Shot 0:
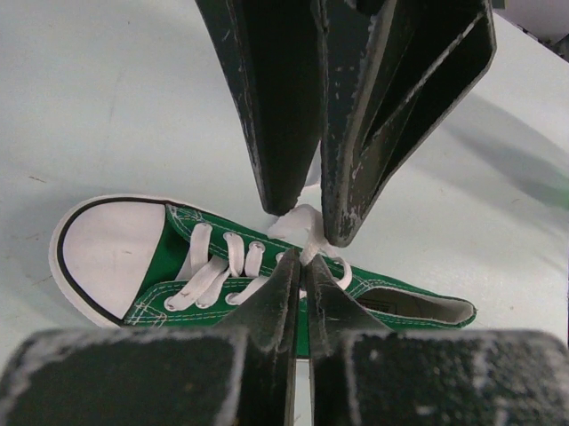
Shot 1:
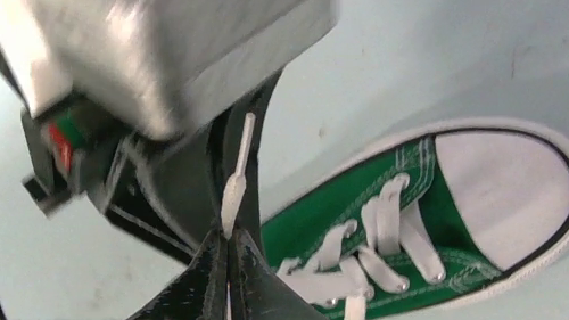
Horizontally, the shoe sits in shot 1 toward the right.
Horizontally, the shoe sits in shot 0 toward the left.
